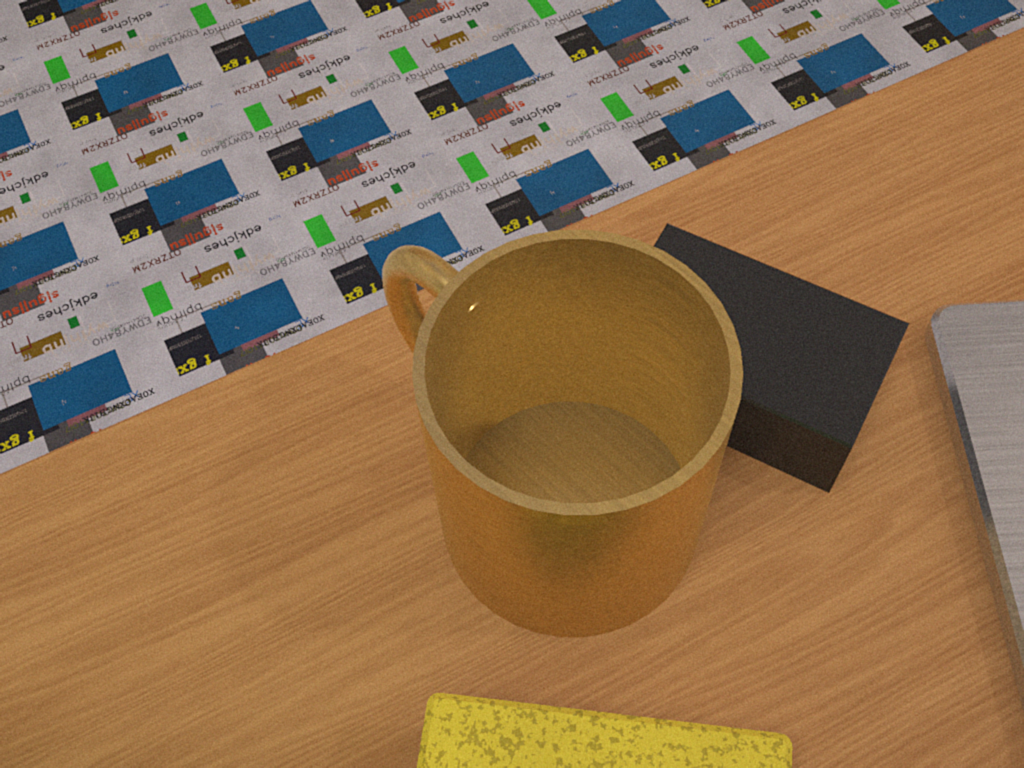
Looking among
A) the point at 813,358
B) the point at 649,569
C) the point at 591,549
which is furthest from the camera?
the point at 813,358

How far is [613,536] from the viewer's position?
0.931ft

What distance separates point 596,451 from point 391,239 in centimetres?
85.0

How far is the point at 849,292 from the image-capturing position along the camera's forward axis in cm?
41.0

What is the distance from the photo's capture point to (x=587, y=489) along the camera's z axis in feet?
1.219

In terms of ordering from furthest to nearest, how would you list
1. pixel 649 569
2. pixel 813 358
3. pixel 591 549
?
pixel 813 358, pixel 649 569, pixel 591 549

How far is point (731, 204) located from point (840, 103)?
3.002 ft

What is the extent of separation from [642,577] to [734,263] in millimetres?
114

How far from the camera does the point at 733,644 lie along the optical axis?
1.148 feet

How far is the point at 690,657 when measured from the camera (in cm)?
34.8

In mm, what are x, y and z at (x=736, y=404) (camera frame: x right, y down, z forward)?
(54, 5, 283)

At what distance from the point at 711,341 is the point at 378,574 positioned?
13.1 cm

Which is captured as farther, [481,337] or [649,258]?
[481,337]

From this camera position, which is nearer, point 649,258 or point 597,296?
point 649,258

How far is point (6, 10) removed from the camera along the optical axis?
1.374 meters

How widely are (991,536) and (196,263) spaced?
971mm

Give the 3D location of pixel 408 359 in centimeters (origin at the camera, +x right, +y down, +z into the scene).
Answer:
(-3.5, -0.8, 40.1)

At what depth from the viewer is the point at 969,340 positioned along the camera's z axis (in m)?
0.385

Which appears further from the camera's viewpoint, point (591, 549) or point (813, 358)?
point (813, 358)

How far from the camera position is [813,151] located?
1.447 feet

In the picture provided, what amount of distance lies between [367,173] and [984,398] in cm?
94.5

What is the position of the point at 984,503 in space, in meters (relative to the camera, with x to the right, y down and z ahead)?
(0.144, 0.037, 0.358)

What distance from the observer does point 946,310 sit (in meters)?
0.391
